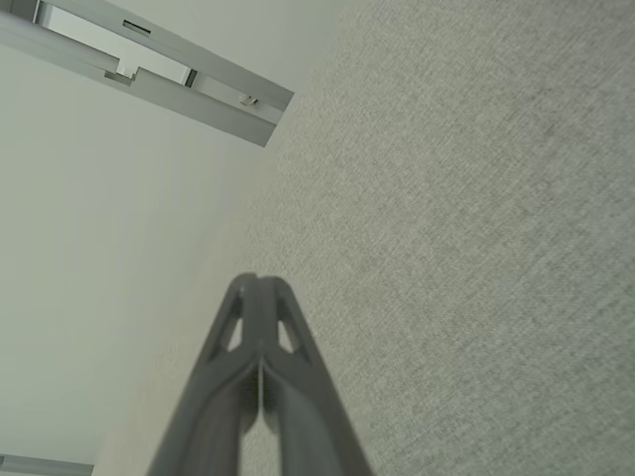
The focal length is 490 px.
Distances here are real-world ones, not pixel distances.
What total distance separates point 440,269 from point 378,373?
48mm

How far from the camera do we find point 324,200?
0.273m

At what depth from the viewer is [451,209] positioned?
0.194m

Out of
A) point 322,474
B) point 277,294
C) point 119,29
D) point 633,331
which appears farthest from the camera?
point 119,29

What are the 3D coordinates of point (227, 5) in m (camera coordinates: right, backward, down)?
(-0.111, -0.597, -0.288)

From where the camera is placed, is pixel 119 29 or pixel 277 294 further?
pixel 119 29

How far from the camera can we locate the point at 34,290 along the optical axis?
73.4 centimetres

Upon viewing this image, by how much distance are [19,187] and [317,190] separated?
1.869 ft

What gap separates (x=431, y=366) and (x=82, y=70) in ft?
1.942

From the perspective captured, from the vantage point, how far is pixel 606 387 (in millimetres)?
135

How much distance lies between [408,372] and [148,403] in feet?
1.108

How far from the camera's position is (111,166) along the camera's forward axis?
0.679m

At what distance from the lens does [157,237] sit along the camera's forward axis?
0.772 m

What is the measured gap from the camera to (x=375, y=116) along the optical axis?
0.852 feet

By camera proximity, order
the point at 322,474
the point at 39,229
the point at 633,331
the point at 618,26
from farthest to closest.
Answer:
the point at 39,229 → the point at 618,26 → the point at 633,331 → the point at 322,474

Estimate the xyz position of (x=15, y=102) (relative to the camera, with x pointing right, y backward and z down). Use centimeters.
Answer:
(-39.4, -58.8, -18.0)

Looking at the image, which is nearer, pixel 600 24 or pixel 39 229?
pixel 600 24

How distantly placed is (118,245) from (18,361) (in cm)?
29.4

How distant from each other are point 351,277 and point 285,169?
131mm

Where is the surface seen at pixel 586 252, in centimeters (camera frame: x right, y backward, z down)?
(7.5, -14.9, 0.4)

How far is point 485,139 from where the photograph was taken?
0.191 meters

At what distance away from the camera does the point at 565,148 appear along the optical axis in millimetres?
164

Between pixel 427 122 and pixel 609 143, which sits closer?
pixel 609 143
